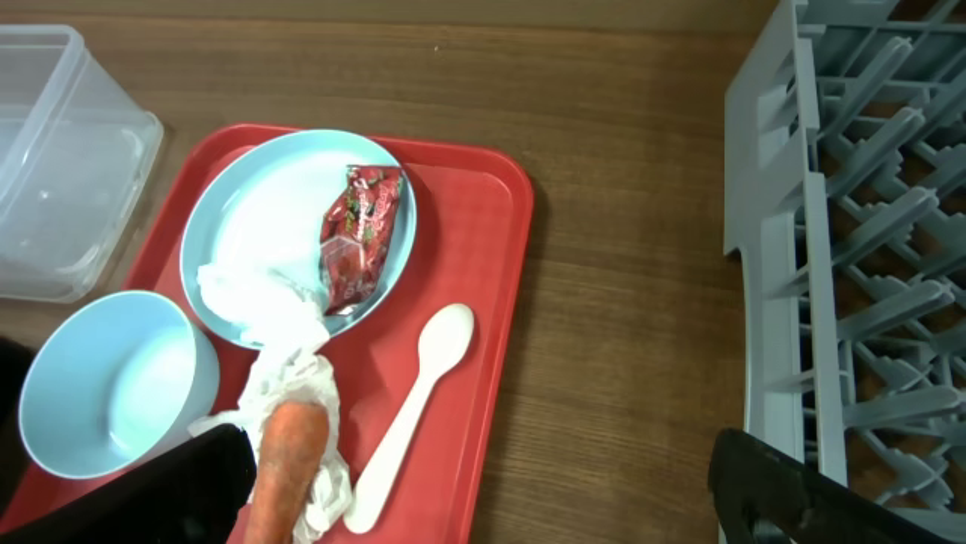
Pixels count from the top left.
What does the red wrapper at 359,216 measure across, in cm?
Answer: Approximately 5.3 cm.
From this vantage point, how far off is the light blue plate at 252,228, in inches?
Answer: The depth is 15.4 in.
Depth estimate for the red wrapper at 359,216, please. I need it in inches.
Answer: The camera is 14.3 in from the red wrapper at 359,216.
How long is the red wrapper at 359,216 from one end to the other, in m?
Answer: Roughly 0.115 m at its longest.
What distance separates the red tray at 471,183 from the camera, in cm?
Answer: About 38.6 cm from the camera.
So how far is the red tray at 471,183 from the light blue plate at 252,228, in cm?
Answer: Just about 17.9 cm.
